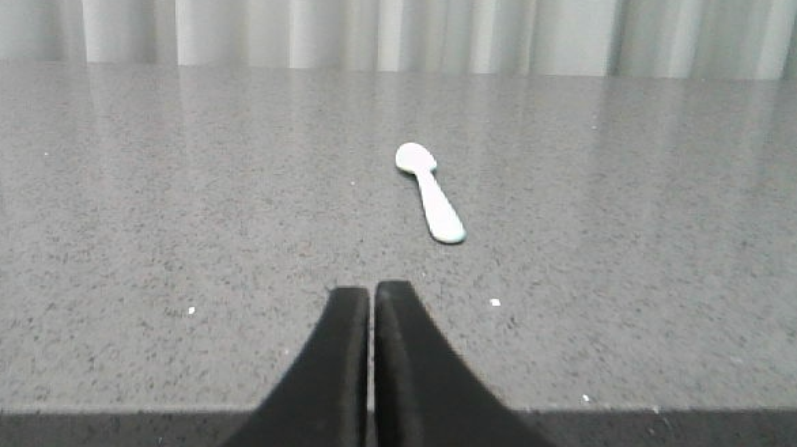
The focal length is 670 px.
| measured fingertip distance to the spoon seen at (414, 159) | 42 cm |
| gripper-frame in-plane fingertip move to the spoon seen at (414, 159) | right by 4 cm, down by 13 cm |
